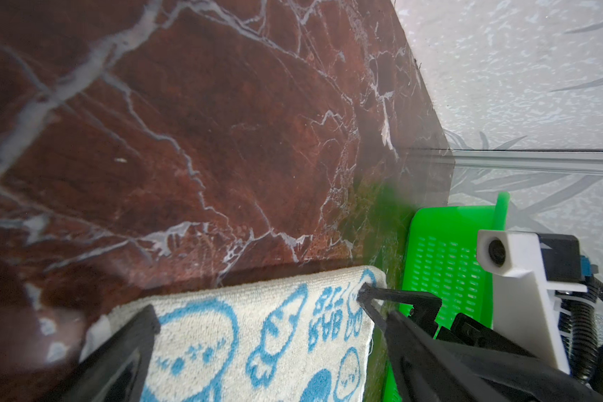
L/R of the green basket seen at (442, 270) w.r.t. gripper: Right.
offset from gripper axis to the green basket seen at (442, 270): 223 mm to the right and 133 mm down.
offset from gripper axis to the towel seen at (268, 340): 1 mm to the right and 56 mm down.
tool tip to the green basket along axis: 161 mm.
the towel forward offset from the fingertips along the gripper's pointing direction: 31 mm.
